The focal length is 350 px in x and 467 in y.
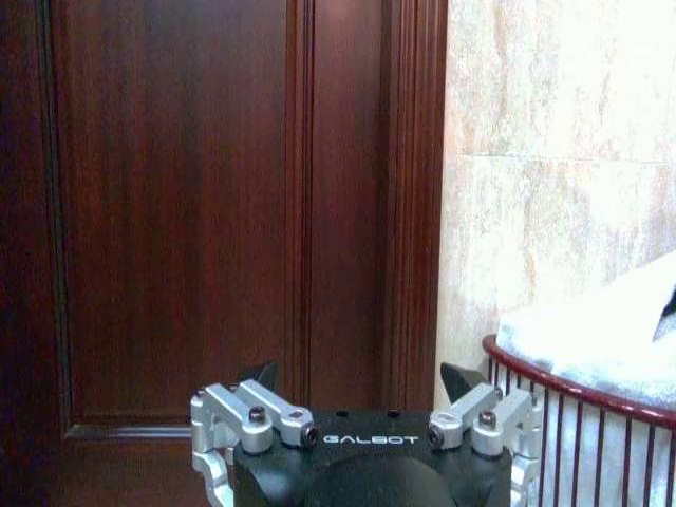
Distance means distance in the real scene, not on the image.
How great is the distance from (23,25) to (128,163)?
21.8 centimetres

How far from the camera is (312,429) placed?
0.13 metres

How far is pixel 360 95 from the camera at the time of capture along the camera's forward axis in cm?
58.9

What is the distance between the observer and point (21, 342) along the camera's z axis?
23.23 inches

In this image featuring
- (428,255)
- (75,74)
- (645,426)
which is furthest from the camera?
(75,74)

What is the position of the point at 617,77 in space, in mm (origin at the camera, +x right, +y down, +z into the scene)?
(409, -198, 510)

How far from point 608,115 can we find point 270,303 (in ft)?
1.90

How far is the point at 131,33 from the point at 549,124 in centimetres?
67.2

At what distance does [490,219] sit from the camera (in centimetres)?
51.3

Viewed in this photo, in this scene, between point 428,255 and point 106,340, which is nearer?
point 428,255

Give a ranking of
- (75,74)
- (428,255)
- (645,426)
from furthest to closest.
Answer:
(75,74)
(428,255)
(645,426)

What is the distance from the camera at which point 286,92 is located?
0.58 metres

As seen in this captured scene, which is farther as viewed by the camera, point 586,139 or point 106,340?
point 106,340

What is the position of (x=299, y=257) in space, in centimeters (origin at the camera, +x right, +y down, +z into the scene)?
(-7.7, 0.2, 60.6)

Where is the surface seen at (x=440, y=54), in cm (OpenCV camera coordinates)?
(13.6, -20.9, 47.6)

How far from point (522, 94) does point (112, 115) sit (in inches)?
25.73

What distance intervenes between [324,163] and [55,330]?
20.33 inches

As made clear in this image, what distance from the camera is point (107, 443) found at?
0.61 metres

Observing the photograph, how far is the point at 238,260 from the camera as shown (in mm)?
602

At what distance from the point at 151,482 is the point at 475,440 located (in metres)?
0.69

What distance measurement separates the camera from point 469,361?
52.2 cm

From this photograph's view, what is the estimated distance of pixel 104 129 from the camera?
0.57m
